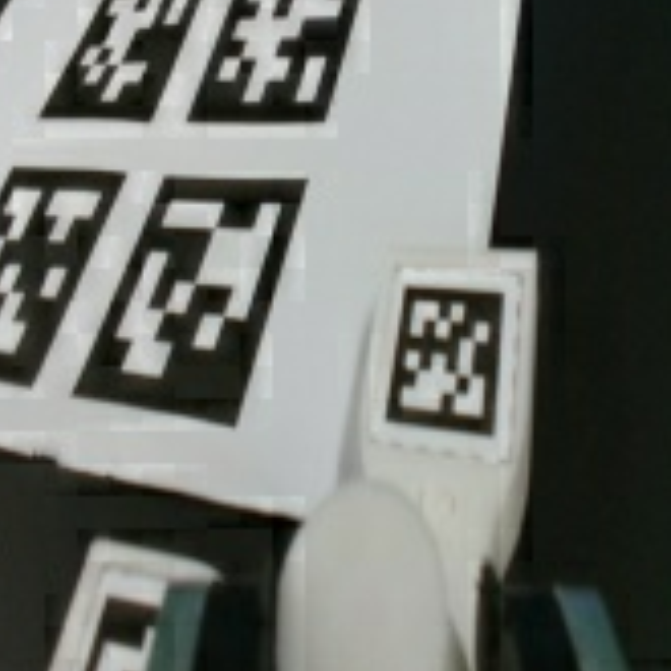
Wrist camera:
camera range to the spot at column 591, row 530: 11.4 cm.
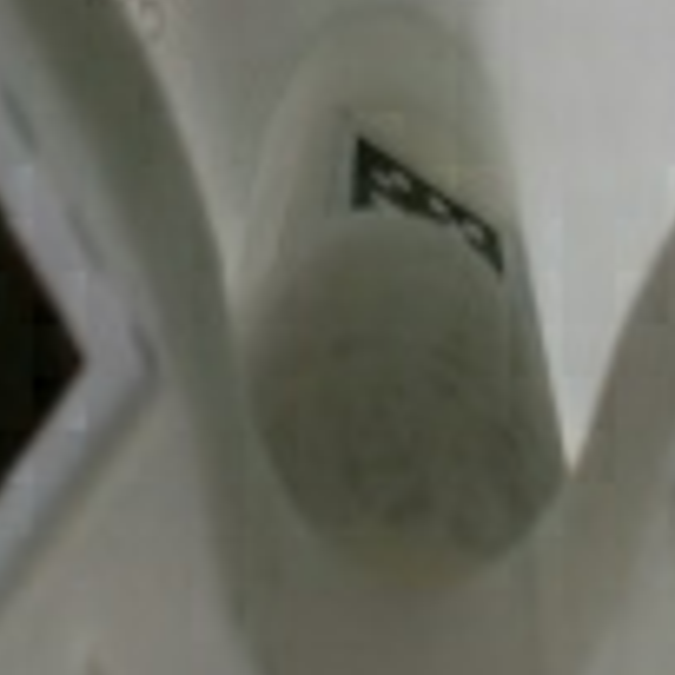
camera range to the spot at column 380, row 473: 8.1 cm.
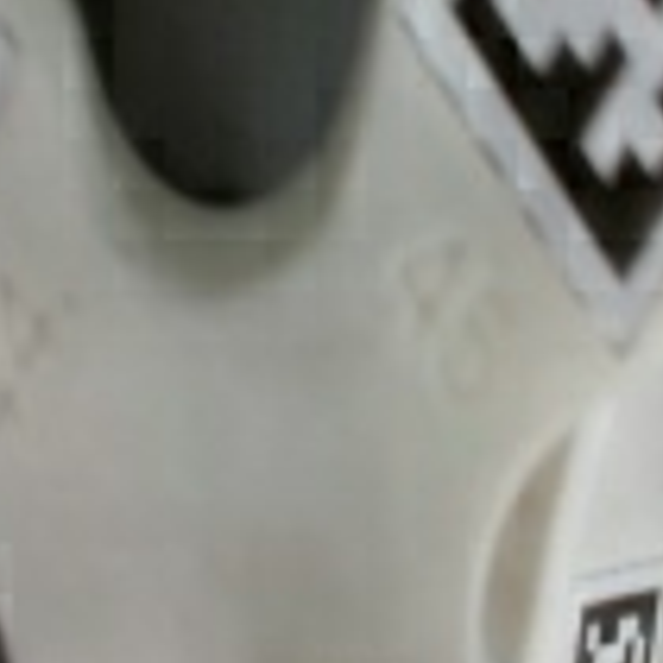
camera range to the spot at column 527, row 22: 6.3 cm.
